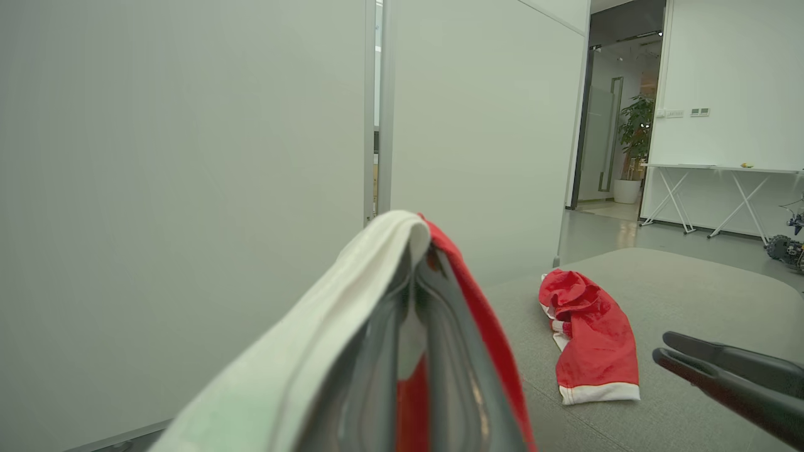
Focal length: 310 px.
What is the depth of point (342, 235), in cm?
83.2
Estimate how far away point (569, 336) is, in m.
0.54
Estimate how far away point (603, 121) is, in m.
4.31
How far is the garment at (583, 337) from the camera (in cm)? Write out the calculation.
Real span ≈ 12.8 cm
Edge pixels: (556, 344), (630, 327)
Apparent span = sqrt((630 - 556)^2 + (344 - 327)^2) = 76 px
Depth = focal length * real span / apparent span = 310 * 12.8 / 76 = 52.2 cm
